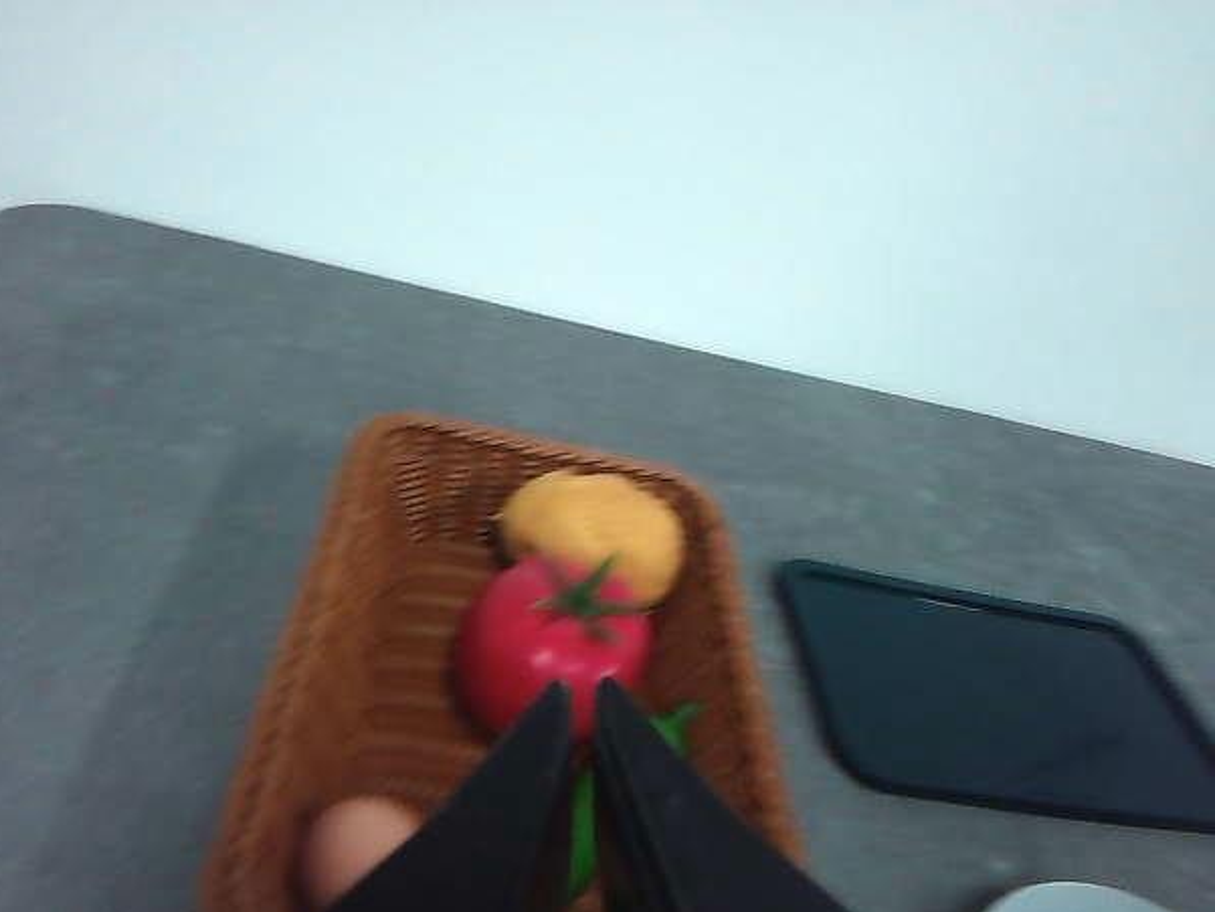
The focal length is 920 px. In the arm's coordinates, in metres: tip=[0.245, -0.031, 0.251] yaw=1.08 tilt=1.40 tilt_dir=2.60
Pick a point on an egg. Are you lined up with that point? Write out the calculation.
Egg: pixel (358, 830)
Going straight down, the gripper lands: below the image
Error right in the image ≈ -0.031 m
Error up in the image ≈ 0.111 m
Image right, in the arm's axes = (cos(yaw), sin(yaw)) = (cos(1.08), sin(1.08)) = (0.471, 0.882)
Image up, in the arm's axes = (-sin(yaw), cos(yaw)) = (-0.882, 0.471)
Move = error right × image right + error up × image up = -0.031 × (0.471, 0.882) + 0.111 × (-0.882, 0.471) = (-0.113, 0.025) m
New position = tip + move = (0.245, -0.031) + (-0.113, 0.025) = (0.132, -0.006) m
Length of the move = √((-0.113)² + 0.025²) = 0.116 m
Lined up (within 0.02 m)? 0.116 ≥ 0.02, so no
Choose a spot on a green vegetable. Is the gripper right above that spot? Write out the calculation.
Green vegetable: pixel (686, 712)
Going straight down, the gripper lands: below the image
Error right in the image ≈ 0.093 m
Error up in the image ≈ 0.202 m
Image right, in the arm's axes = (cos(yaw), sin(yaw)) = (cos(1.08), sin(1.08)) = (0.471, 0.882)
Image up, in the arm's axes = (-sin(yaw), cos(yaw)) = (-0.882, 0.471)
Move = error right × image right + error up × image up = 0.093 × (0.471, 0.882) + 0.202 × (-0.882, 0.471) = (-0.134, 0.177) m
New position = tip + move = (0.245, -0.031) + (-0.134, 0.177) = (0.111, 0.146) m
Length of the move = √((-0.134)² + 0.177²) = 0.222 m
Lined up (within 0.02 m)? 0.222 ≥ 0.02, so no
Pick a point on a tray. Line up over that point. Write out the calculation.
Tray: pixel (358, 716)
Going straight down, the gripper lands: below the image
Error right in the image ≈ -0.043 m
Error up in the image ≈ 0.186 m
Image right, in the arm's axes = (cos(yaw), sin(yaw)) = (cos(1.08), sin(1.08)) = (0.471, 0.882)
Image up, in the arm's axes = (-sin(yaw), cos(yaw)) = (-0.882, 0.471)
Move = error right × image right + error up × image up = -0.043 × (0.471, 0.882) + 0.186 × (-0.882, 0.471) = (-0.184, 0.050) m
New position = tip + move = (0.245, -0.031) + (-0.184, 0.050) = (0.061, 0.019) m
Length of the move = √((-0.184)² + 0.050²) = 0.191 m
Lined up to begin with (within 0.02 m)? 0.191 ≥ 0.02, so no
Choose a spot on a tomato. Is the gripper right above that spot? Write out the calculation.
Tomato: pixel (542, 625)
Going straight down, the gripper lands: below the image
Error right in the image ≈ 0.020 m
Error up in the image ≈ 0.193 m
Image right, in the arm's axes = (cos(yaw), sin(yaw)) = (cos(1.08), sin(1.08)) = (0.471, 0.882)
Image up, in the arm's axes = (-sin(yaw), cos(yaw)) = (-0.882, 0.471)
Move = error right × image right + error up × image up = 0.020 × (0.471, 0.882) + 0.193 × (-0.882, 0.471) = (-0.161, 0.109) m
New position = tip + move = (0.245, -0.031) + (-0.161, 0.109) = (0.084, 0.078) m
Length of the move = √((-0.161)² + 0.109²) = 0.194 m
Lined up (within 0.02 m)? 0.194 ≥ 0.02, so no
